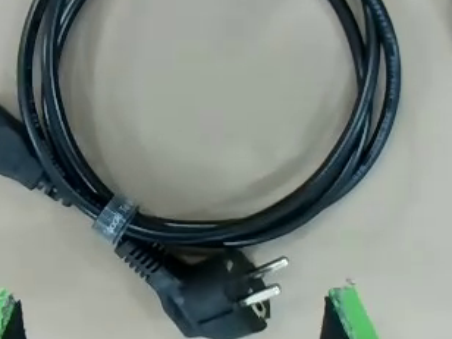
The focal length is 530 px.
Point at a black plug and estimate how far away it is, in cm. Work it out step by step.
Location: (216, 297)
Edges: (194, 336), (201, 261)
Size in the image = sqrt((201 - 194)^2 + (336 - 261)^2) = 75 px
Physical size ≈ 3.2 cm
Distance = focal length * physical size / size in the image = 530 * 3.2 / 75 = 22.6 cm
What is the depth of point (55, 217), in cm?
23.4
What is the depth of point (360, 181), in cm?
22.7
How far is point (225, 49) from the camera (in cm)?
22.0
